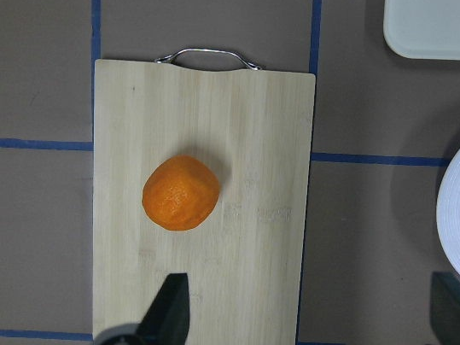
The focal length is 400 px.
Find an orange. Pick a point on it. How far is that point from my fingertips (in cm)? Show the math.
Where the fingertips would meet: at (306, 283), depth ≈ 16.0 cm
Orange: at (182, 192), depth ≈ 38.6 cm
Ahead = object depth - fingertip depth = 38.6 - 16.0 = 22.6 cm
Right of the fingertips ≈ -10.3 cm
Down from the fingertips ≈ -0.8 cm
Total distance = √(ahead² + right² + down²) = √(22.6² + (-10.3)² + (-0.8)²) = 24.8 cm
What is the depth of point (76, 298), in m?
0.480
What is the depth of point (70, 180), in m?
0.461
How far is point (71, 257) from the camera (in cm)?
47.3
